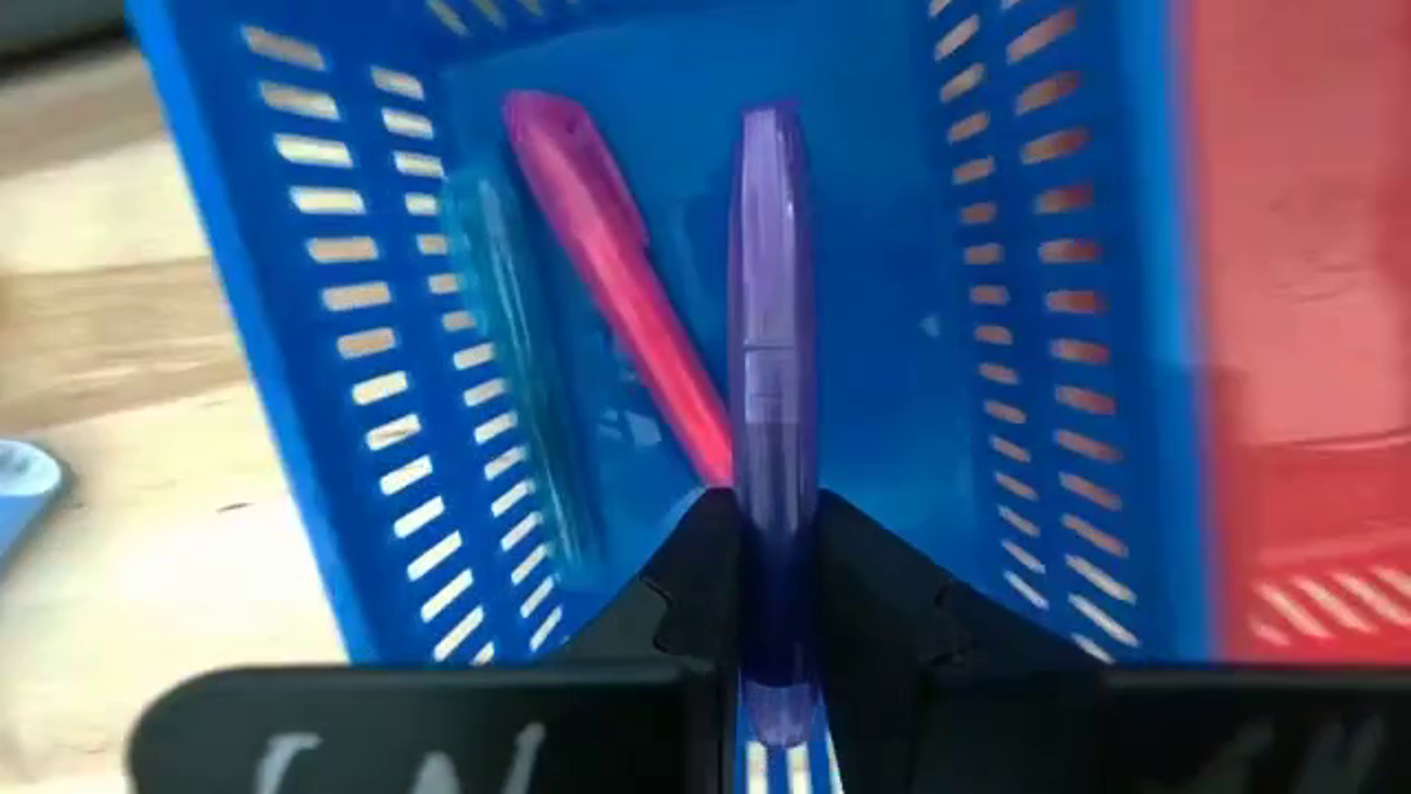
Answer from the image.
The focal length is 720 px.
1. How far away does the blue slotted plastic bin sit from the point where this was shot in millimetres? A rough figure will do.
Around 129 mm
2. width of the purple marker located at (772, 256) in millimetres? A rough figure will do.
Around 10 mm
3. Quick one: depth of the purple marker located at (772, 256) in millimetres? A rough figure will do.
Around 91 mm
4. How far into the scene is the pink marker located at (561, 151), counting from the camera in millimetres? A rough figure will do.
Around 129 mm
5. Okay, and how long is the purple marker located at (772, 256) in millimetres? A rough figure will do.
Around 83 mm
